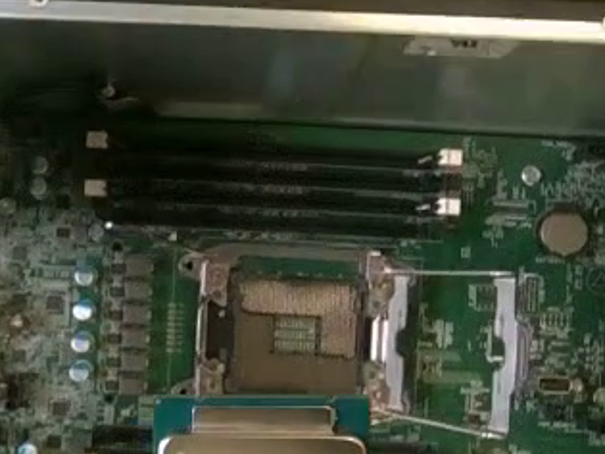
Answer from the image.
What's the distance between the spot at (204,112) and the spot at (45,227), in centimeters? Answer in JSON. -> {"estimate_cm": 8.7}
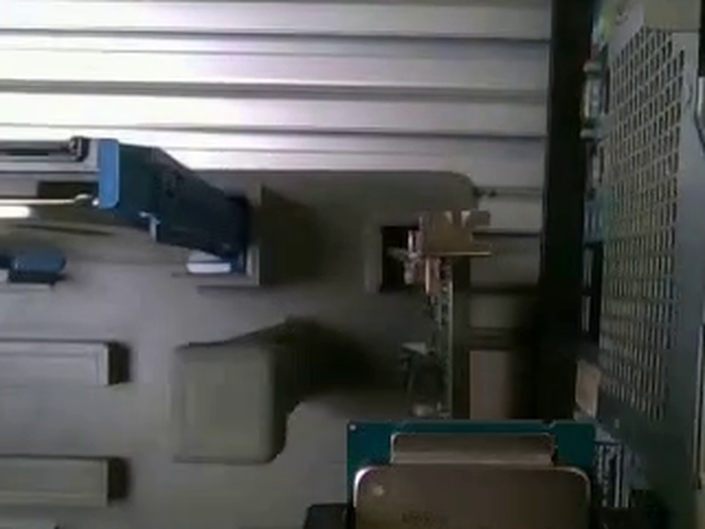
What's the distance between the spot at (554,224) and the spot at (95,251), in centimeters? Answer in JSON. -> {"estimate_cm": 18.4}
